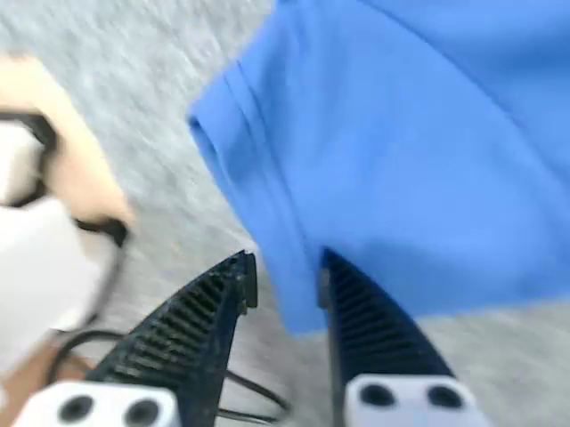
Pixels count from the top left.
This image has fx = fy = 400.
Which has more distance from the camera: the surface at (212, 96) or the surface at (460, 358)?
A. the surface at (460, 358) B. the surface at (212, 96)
A.
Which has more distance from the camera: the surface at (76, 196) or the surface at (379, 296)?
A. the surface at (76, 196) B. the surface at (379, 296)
A.
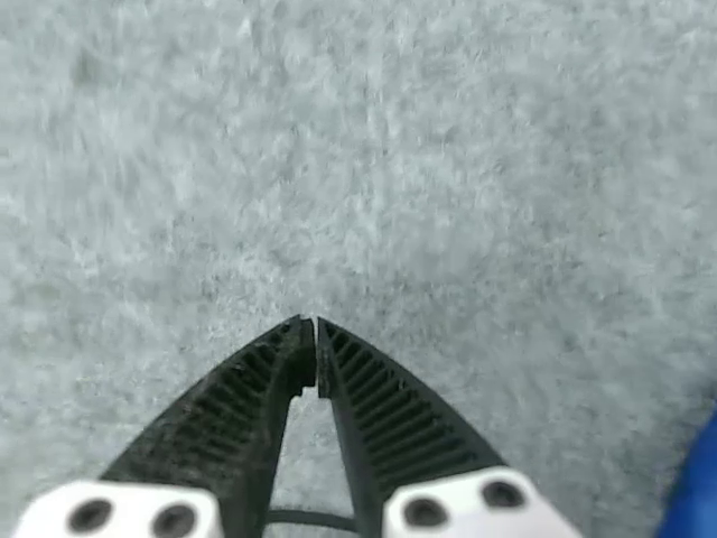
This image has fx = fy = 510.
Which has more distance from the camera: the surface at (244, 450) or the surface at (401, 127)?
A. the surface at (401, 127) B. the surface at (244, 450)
A.
